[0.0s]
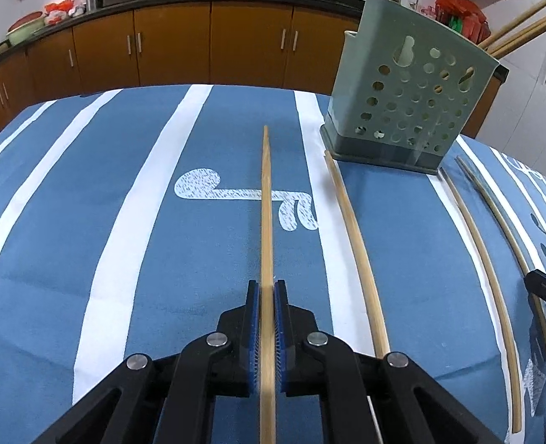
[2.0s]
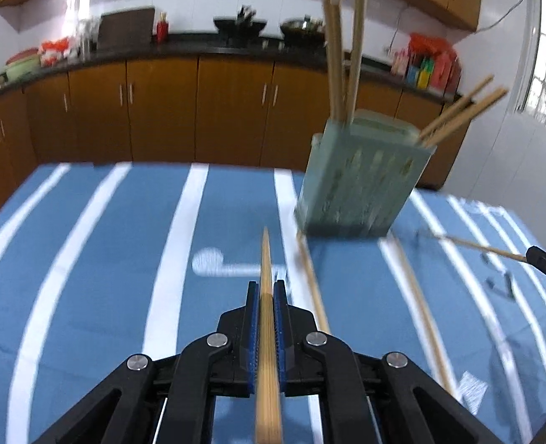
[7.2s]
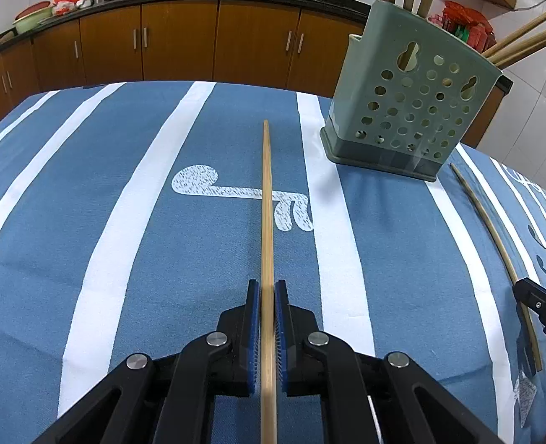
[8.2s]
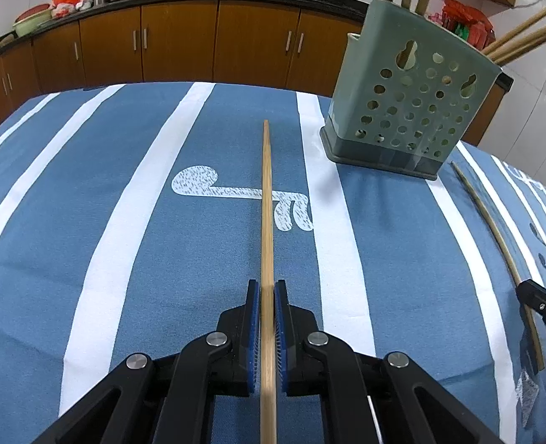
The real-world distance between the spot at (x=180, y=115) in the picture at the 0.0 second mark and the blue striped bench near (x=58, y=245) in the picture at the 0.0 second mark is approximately eighteen centimetres.
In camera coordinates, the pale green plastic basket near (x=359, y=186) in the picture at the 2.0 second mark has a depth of twenty-seven centimetres.
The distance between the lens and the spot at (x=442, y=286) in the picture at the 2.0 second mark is twenty-eight centimetres.
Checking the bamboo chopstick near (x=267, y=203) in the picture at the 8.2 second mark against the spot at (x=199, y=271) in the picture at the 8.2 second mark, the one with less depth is the spot at (x=199, y=271) in the picture at the 8.2 second mark.
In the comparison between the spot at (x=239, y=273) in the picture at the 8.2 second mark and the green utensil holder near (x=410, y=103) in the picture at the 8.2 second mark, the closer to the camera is the spot at (x=239, y=273) in the picture at the 8.2 second mark.
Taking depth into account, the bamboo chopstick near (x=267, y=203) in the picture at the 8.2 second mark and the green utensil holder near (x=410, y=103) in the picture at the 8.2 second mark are fourteen centimetres apart.
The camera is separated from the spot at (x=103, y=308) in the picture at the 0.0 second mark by eleven centimetres.
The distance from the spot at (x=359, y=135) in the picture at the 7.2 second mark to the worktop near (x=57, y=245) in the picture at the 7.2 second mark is twenty-four centimetres.
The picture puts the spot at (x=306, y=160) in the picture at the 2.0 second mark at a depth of one hundred fifty-six centimetres.
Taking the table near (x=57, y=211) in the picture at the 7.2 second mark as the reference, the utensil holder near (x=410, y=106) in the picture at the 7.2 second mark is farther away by four centimetres.
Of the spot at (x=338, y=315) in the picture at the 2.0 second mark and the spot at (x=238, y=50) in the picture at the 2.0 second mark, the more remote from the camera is the spot at (x=238, y=50) in the picture at the 2.0 second mark.
